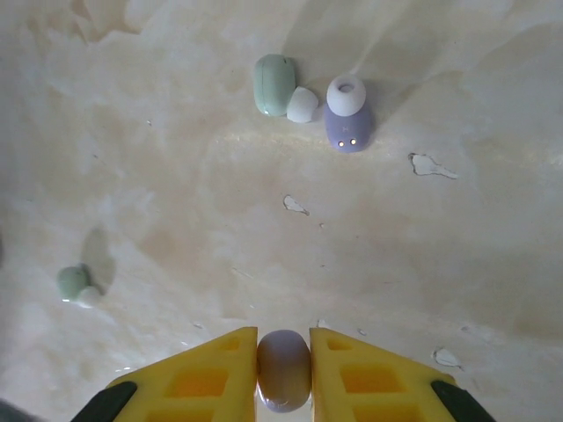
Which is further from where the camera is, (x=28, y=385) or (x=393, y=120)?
(x=28, y=385)

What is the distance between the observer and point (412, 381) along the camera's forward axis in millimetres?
63

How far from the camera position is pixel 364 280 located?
0.135m

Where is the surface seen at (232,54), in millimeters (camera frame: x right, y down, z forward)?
(-20, -65, 139)

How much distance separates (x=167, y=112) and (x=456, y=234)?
5.14 inches

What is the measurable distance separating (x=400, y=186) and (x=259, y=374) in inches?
3.07

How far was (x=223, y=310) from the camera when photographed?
16.8 centimetres

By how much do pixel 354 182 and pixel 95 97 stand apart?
0.453 feet

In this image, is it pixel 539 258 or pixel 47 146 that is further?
pixel 47 146

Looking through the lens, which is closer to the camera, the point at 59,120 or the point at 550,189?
the point at 550,189

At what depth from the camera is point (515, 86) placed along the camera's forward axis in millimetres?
103

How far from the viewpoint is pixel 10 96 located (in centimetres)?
20.2

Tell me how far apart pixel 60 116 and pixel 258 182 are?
0.126 m

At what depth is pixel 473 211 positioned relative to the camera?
11.5 centimetres

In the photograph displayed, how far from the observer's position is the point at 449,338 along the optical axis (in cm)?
12.6

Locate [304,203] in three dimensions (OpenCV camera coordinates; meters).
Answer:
(0.009, -0.005, 0.139)

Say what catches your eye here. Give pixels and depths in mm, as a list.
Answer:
- table (176, 220): 168 mm

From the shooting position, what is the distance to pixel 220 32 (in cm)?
13.9
